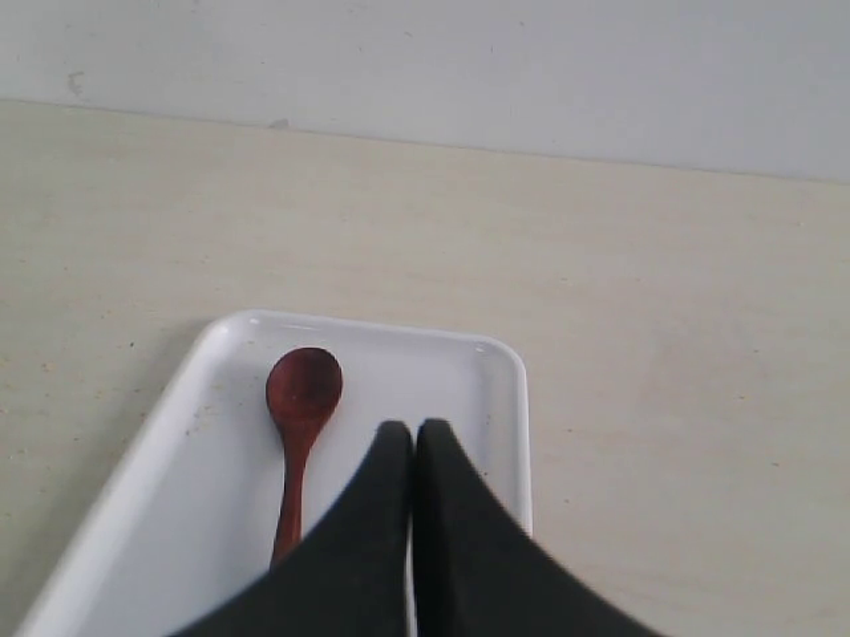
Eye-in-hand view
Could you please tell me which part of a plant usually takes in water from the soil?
The roots
Tell me the distance from the camera to the tray at column 437, row 384.
Looks like 38.5 cm.
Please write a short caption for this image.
A gripper reaches over a tray holding a spoon.
I need to center on the tray at column 437, row 384. Shift left or right?
Pretty sure it's right.
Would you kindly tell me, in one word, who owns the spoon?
Unknown
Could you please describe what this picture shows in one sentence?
A reddish-brown spoon lies in a white tray on a light tan surface, with the dark gripper fingers in the foreground and a pale wall behind.
